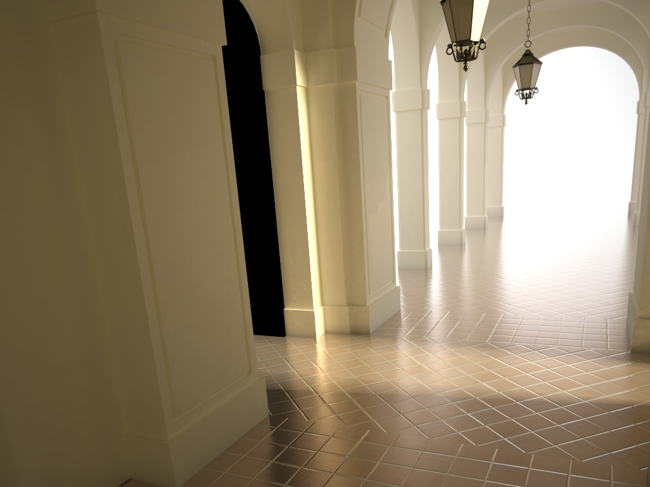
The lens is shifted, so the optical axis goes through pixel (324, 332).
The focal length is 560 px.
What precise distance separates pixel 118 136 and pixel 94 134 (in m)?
0.21

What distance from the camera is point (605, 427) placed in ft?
16.8

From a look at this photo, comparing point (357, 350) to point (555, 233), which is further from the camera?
point (555, 233)

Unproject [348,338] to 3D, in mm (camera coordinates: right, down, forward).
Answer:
(357, 93, 8344)

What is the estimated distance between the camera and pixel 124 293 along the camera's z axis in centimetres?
431

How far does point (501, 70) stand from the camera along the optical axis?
21.2 metres

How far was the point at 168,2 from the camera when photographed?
4216 millimetres

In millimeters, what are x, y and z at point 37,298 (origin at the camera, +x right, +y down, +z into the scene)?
(-2027, -238, 3914)

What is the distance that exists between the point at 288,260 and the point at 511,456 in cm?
468

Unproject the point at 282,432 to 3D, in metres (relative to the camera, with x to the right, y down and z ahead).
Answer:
(-0.42, 1.00, 5.49)

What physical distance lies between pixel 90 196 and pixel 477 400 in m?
4.17

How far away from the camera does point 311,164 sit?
26.4 ft

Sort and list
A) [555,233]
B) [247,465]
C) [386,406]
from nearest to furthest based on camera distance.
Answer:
[247,465], [386,406], [555,233]

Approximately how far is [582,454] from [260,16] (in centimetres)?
658

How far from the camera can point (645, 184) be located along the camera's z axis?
23.4ft

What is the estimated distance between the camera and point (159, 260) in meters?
4.35

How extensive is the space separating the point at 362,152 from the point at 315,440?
14.8 ft

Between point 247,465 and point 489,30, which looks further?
point 489,30

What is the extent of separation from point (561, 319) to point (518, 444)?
4.22 metres

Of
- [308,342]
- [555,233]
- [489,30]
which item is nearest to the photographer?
[308,342]

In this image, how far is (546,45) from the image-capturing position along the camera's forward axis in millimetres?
20720

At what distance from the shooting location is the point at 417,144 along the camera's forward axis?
12492 mm

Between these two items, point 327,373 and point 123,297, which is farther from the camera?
point 327,373
